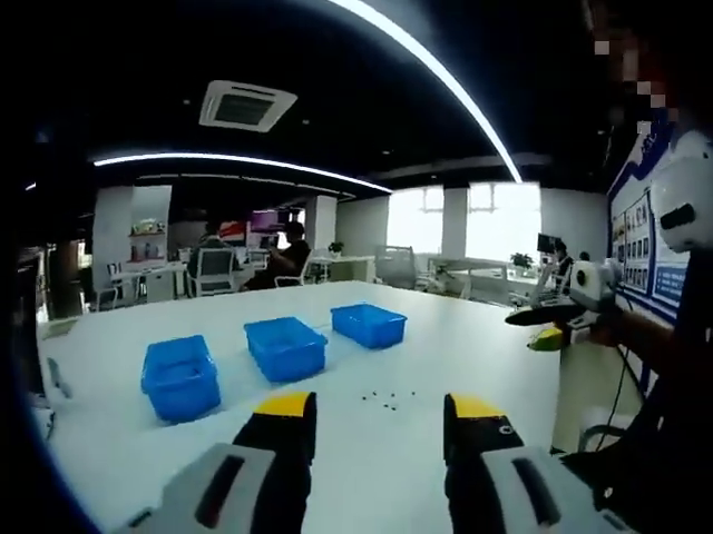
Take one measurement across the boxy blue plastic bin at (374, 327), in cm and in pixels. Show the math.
Real span ~ 18.6 cm
Edge pixels: (331, 313), (403, 337)
Span in the image = sqrt((403 - 331)**2 + (337 - 313)**2) = 76 px
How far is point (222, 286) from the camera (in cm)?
228.5
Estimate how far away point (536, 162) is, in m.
2.741
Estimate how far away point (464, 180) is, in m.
4.431
